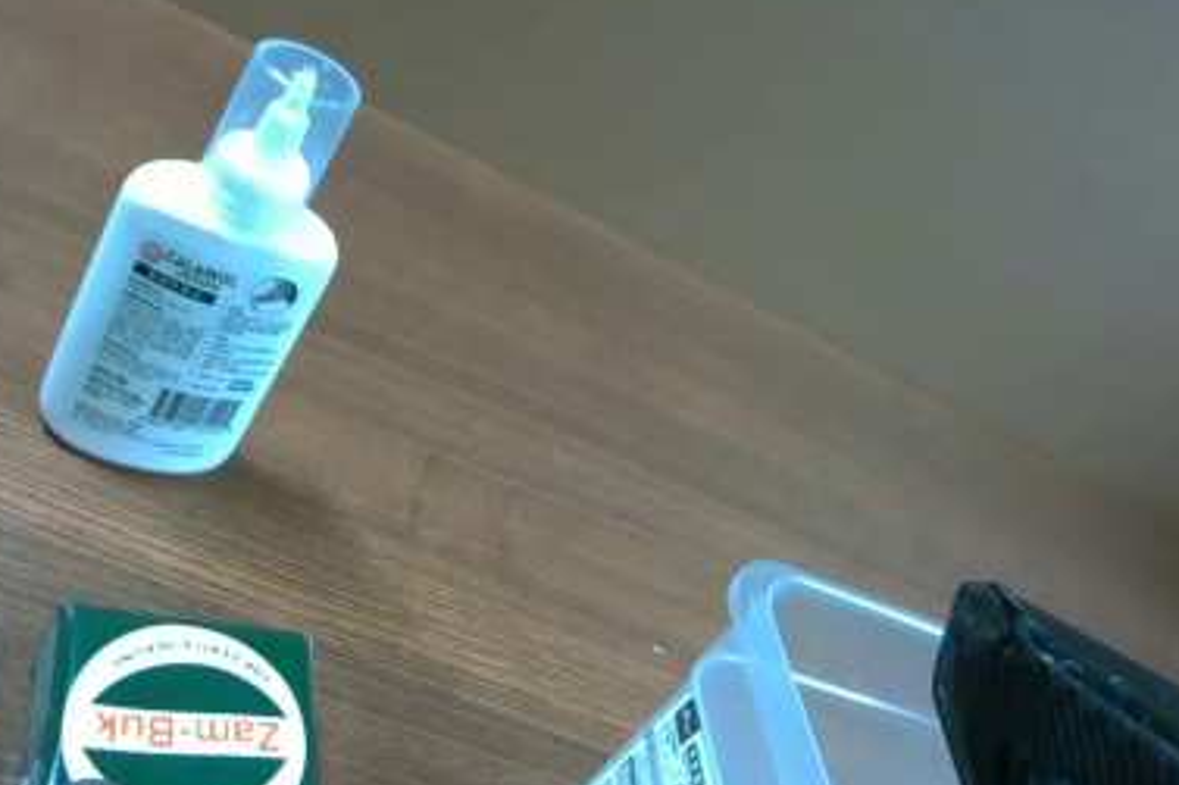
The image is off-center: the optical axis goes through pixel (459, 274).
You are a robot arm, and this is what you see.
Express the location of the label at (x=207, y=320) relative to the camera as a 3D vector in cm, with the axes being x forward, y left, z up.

(28.1, 7.0, -1.3)

